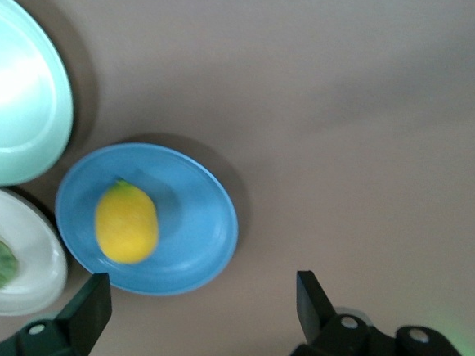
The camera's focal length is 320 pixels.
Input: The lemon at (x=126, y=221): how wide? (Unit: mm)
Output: Roughly 60 mm.
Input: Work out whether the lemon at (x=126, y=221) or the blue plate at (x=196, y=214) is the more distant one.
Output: The more distant is the blue plate.
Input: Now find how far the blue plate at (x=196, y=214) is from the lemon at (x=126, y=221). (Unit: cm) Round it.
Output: That's roughly 8 cm.
